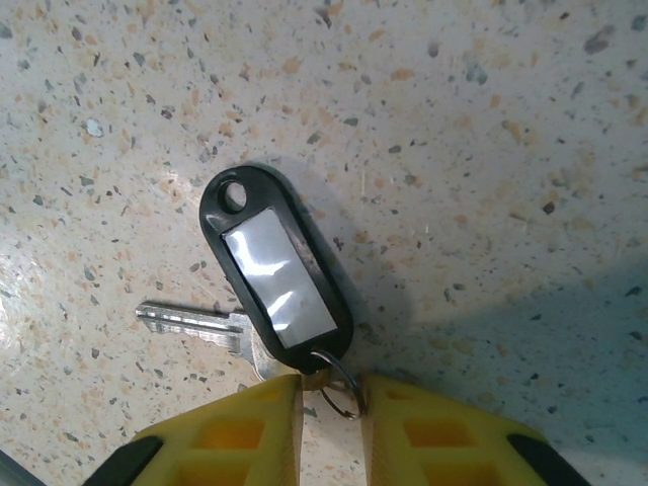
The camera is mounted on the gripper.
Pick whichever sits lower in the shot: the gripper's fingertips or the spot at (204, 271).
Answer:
the gripper's fingertips
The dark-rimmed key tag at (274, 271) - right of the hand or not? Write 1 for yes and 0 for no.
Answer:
0
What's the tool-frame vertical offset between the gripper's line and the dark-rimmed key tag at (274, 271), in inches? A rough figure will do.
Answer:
up by 1 in
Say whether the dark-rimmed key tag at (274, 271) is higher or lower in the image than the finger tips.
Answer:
higher
